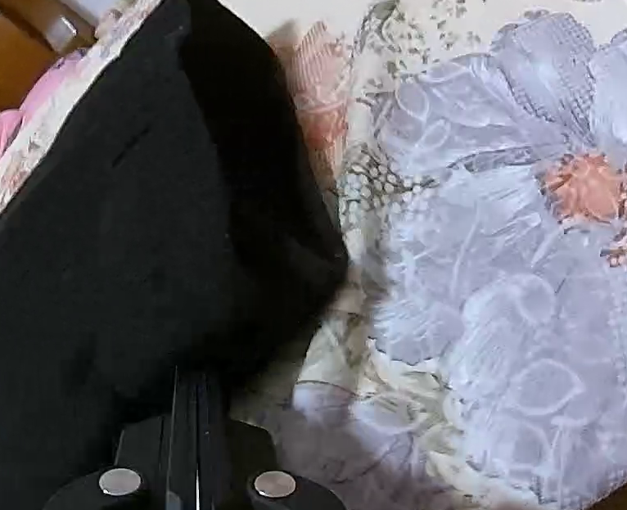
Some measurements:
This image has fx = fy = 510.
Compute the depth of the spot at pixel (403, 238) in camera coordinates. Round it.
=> 0.13 m from the camera.
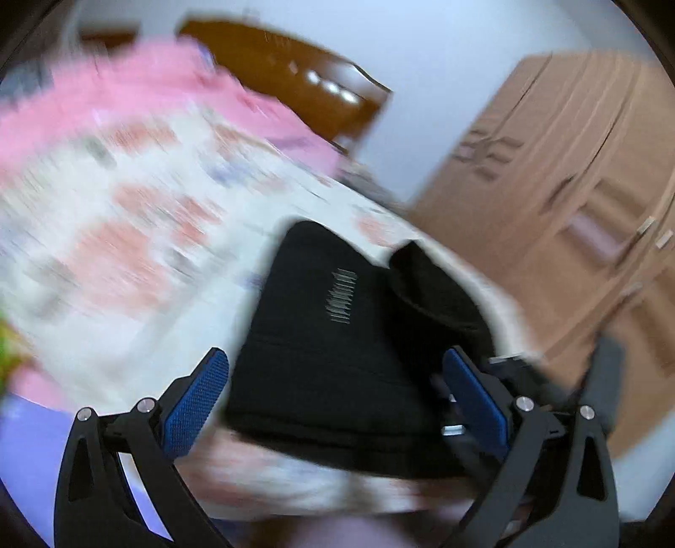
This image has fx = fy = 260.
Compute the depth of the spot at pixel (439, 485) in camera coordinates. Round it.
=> 0.17 m from the camera.
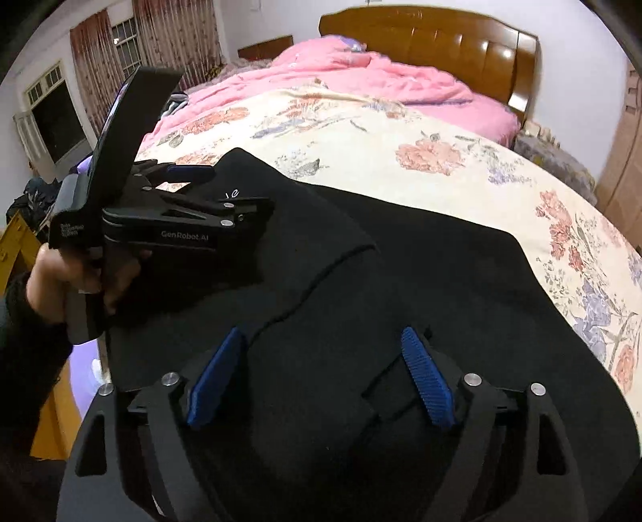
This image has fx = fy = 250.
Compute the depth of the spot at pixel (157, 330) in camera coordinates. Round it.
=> 0.13 m from the camera.
